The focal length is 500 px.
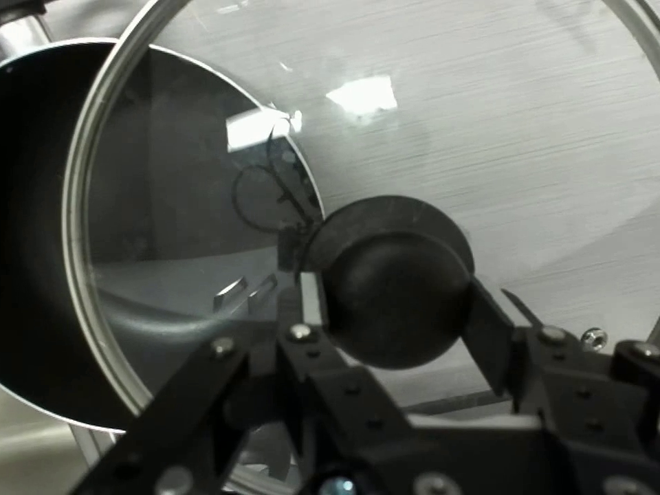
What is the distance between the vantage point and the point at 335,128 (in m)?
0.375

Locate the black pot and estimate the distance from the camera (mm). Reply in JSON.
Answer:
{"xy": [9, 233], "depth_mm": 366}

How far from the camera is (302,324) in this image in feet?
0.423

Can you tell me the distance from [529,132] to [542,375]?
321 mm

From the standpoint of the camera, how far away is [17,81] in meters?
0.283

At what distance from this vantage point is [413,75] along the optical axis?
1.204 ft

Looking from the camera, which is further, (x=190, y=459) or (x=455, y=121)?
(x=455, y=121)

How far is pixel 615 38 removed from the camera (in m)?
0.369

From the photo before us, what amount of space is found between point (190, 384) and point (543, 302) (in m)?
0.393

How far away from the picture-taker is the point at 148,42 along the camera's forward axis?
7.45 inches

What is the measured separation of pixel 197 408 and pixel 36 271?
1.153ft

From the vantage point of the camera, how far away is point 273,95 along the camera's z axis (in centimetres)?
36.4

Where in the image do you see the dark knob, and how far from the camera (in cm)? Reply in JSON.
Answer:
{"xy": [397, 292], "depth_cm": 15.3}

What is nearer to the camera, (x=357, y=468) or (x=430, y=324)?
(x=357, y=468)

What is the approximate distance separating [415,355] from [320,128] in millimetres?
253

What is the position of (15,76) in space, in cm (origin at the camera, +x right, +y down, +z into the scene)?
(-17.9, -9.7, 27.7)

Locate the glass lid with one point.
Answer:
[407,159]

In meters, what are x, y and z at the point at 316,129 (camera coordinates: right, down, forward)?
(-0.010, -0.087, 0.374)

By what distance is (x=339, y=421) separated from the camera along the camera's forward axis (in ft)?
0.296

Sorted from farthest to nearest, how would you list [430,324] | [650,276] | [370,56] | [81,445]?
[81,445] → [650,276] → [370,56] → [430,324]
